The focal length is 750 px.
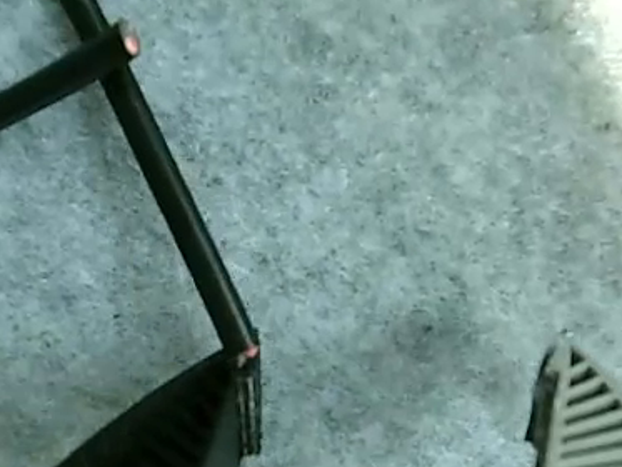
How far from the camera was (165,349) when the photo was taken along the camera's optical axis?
0.483 ft

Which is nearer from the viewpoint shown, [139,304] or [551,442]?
[551,442]

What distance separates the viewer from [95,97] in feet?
0.416

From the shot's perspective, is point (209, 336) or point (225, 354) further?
point (209, 336)

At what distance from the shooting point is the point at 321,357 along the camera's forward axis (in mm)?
148

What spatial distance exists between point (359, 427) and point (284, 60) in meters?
0.076

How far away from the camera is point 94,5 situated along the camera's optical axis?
4.70 inches

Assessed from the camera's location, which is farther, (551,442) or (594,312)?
(594,312)

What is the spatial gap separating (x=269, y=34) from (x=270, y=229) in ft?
0.113

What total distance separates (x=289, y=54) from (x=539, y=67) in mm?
41

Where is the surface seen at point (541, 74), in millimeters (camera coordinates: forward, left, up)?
(125, -38, 26)

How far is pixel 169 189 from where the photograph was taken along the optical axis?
0.426 ft

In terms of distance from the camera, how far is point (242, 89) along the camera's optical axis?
12.6 cm

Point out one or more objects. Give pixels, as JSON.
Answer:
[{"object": "black cable", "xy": [175, 210]}]

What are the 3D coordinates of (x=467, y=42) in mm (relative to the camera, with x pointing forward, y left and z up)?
(123, -25, 31)

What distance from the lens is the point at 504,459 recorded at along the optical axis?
6.23 inches

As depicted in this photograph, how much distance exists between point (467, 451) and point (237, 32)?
0.316 feet

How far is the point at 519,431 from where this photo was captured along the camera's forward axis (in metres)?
0.155
